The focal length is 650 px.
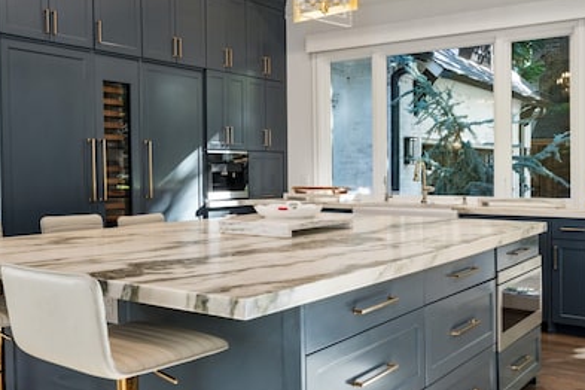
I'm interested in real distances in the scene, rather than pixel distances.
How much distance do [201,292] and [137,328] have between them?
482 millimetres

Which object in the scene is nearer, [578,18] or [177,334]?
[177,334]

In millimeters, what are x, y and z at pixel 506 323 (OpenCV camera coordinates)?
(957, 576, 3028)

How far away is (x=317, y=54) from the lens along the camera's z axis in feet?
20.6

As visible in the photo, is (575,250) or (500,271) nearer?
(500,271)

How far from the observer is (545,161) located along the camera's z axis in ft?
17.3

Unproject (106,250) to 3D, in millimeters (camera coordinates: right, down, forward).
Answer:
(-632, 189, 2177)

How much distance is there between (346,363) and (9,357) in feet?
4.19

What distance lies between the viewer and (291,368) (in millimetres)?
1648

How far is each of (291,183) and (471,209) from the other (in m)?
2.12

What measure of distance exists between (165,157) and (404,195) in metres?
2.21

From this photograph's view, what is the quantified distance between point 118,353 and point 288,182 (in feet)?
16.2

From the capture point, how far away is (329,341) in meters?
1.76

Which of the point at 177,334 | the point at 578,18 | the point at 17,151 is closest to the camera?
the point at 177,334

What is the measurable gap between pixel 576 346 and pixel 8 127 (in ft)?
12.5

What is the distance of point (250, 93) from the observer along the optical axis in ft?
19.5

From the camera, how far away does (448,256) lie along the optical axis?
2.25 meters

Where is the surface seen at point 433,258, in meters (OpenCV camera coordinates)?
(0.45, 0.20, 2.15)

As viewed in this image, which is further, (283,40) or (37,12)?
(283,40)

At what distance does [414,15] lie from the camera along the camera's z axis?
18.6ft

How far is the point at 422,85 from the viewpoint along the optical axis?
19.1 feet

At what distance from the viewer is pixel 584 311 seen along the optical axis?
448 centimetres

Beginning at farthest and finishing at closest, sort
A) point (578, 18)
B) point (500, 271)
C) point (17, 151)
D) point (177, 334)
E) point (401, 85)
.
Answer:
point (401, 85)
point (578, 18)
point (17, 151)
point (500, 271)
point (177, 334)
